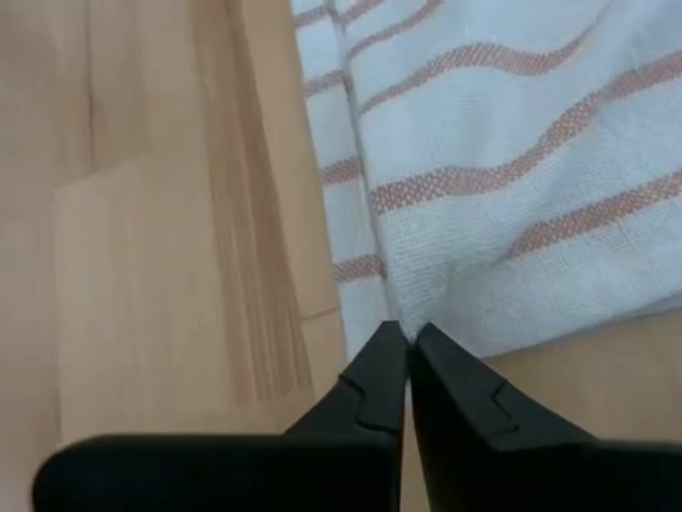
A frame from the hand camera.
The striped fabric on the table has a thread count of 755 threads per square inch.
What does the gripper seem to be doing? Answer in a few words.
Gripping or folding a striped cloth
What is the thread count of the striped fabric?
The striped fabric has a thread count of 755 threads per square inch.
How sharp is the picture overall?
The picture is somewhat soft and slightly blurry.
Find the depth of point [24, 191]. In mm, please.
201 millimetres.
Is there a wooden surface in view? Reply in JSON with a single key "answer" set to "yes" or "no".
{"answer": "yes"}
